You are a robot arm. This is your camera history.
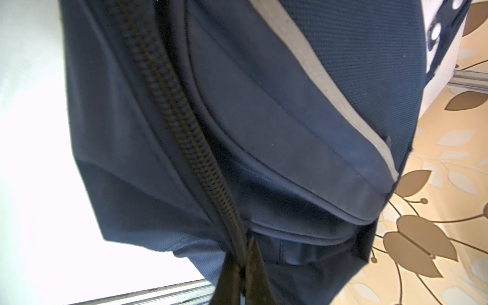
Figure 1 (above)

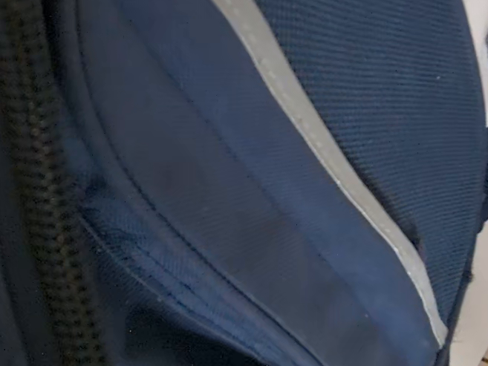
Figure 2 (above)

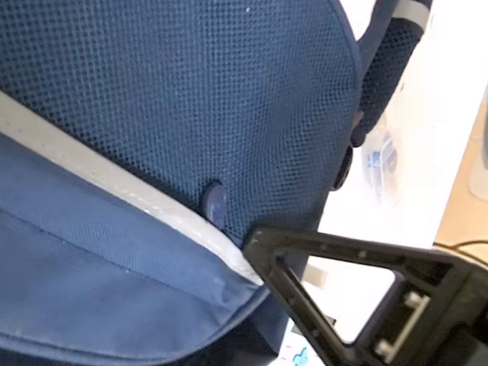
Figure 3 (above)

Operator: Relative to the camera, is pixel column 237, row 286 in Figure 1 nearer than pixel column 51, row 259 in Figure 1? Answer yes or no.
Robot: yes
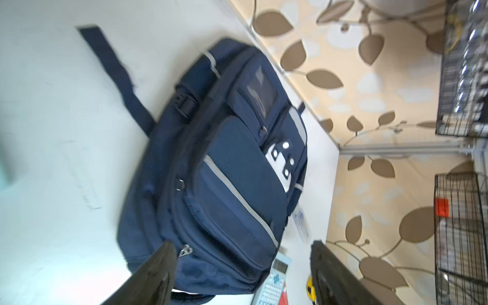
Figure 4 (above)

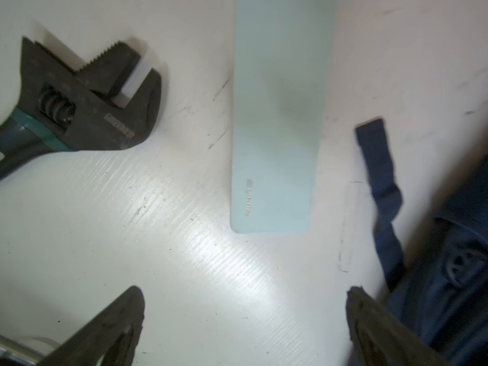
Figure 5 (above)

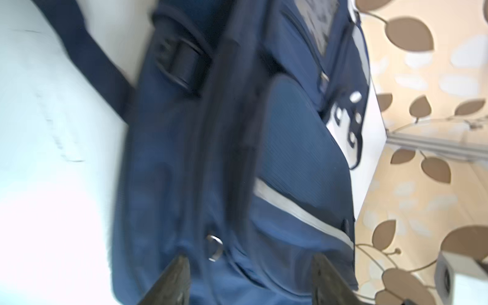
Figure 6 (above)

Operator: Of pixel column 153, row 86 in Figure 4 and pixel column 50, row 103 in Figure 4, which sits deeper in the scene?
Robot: pixel column 153, row 86 in Figure 4
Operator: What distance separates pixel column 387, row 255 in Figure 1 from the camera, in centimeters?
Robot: around 54.0 cm
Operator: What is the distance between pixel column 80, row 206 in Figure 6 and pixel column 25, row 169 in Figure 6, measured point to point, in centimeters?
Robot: around 4.5 cm
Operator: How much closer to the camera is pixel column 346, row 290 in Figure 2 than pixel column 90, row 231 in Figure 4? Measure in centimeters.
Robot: 8.9 cm
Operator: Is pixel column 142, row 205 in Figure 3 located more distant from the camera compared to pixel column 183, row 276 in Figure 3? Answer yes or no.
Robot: no
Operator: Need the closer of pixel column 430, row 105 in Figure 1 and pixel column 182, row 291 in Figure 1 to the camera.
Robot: pixel column 182, row 291 in Figure 1
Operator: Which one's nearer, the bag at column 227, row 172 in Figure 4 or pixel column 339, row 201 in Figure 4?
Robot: the bag at column 227, row 172 in Figure 4
